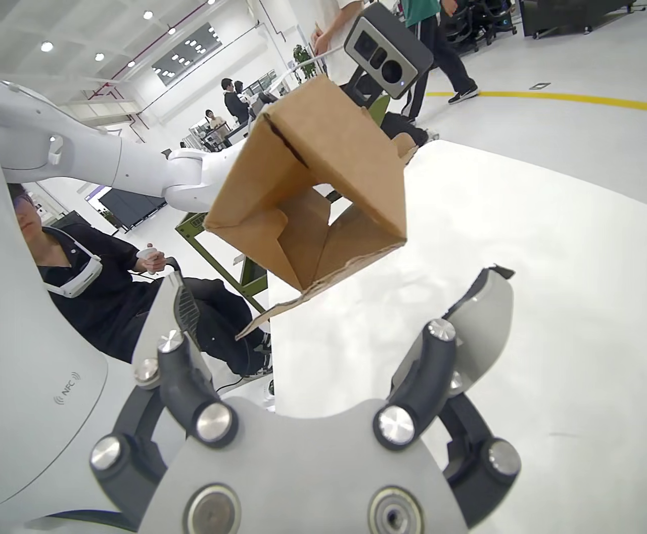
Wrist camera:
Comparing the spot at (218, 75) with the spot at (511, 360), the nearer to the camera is the spot at (511, 360).
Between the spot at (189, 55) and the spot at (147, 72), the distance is 96 cm.
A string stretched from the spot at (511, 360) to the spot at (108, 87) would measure 750 cm.
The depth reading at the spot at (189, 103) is 526 cm.
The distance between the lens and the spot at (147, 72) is 502 cm.
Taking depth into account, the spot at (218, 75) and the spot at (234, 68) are 39 cm apart.
